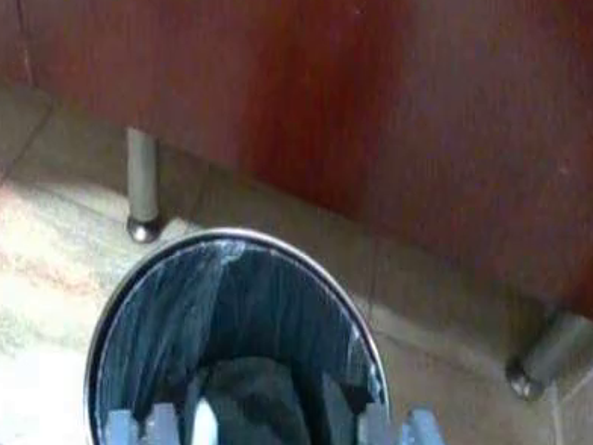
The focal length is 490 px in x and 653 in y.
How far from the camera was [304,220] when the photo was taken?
84.1 centimetres

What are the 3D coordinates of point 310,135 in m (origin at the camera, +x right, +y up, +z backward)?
(0.013, 0.071, -0.548)

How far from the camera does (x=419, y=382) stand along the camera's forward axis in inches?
28.95

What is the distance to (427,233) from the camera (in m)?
0.583

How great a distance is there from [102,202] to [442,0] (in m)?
0.556

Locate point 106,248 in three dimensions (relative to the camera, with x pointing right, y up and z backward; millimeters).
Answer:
(-292, -30, -726)

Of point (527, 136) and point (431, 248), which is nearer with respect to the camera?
point (527, 136)

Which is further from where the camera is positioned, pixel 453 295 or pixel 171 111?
pixel 453 295

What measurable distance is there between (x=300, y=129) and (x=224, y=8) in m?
0.126

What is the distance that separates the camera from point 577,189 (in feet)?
1.699

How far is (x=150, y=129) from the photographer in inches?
23.24

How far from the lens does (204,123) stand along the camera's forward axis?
0.570 meters

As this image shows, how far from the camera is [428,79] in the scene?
0.490 metres

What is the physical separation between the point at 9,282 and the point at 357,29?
53.7cm

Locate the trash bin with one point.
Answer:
(145, 306)

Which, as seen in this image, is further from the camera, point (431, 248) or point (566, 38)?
point (431, 248)

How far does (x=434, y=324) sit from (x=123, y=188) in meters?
0.526

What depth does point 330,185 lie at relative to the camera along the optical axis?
0.577 metres
